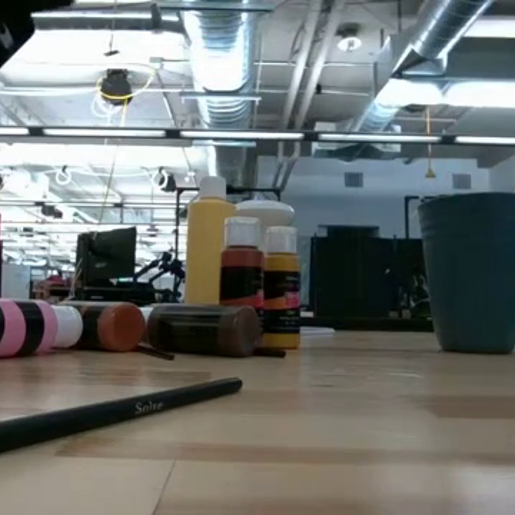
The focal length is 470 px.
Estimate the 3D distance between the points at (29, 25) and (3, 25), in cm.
2.2
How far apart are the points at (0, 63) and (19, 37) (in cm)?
2.4
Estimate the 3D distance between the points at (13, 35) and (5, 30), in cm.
0.7
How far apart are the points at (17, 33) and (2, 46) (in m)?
0.01
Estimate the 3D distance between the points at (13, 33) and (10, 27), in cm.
0.7
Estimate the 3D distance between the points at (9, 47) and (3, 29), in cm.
1.2
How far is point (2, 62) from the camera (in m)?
0.34
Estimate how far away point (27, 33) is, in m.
0.35
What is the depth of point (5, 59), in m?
0.34
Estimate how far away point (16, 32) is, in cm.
34.2
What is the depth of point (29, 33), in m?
0.35
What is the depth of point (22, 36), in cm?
34.3
